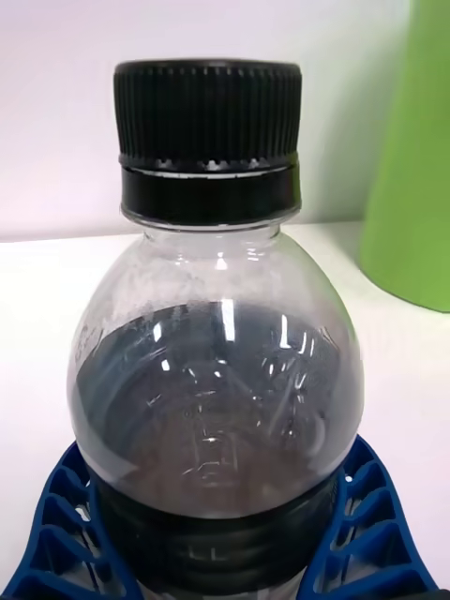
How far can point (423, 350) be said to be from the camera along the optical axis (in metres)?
0.273

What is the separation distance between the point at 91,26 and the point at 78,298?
8.99 inches

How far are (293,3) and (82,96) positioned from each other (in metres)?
0.200

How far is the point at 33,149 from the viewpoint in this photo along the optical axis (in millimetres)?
359

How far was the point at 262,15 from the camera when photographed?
30.8 centimetres

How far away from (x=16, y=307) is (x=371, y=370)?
0.967 ft

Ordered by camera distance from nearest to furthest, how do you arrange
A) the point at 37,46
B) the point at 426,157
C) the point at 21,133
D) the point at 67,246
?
the point at 426,157, the point at 37,46, the point at 21,133, the point at 67,246

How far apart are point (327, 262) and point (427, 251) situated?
100 mm

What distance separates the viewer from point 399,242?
30.2cm

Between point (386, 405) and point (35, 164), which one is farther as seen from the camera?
point (35, 164)

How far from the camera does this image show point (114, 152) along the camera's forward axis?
1.207 ft

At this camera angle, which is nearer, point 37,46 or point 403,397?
point 403,397

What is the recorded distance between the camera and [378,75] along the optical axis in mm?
345

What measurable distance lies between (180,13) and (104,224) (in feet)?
0.700

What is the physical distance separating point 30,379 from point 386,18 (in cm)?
41.3

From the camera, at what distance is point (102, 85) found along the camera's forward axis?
33.1 centimetres

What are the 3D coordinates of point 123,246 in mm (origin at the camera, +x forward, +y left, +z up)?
(403, 110, 61)

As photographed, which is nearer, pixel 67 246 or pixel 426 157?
pixel 426 157

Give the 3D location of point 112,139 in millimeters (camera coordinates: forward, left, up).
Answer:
(360, 110, 160)

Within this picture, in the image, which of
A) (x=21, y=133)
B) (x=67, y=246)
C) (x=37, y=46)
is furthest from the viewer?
(x=67, y=246)

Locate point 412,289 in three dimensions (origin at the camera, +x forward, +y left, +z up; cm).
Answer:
(30.9, -15.9, 1.1)

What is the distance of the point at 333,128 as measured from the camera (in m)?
0.372

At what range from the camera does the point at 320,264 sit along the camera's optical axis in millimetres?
368
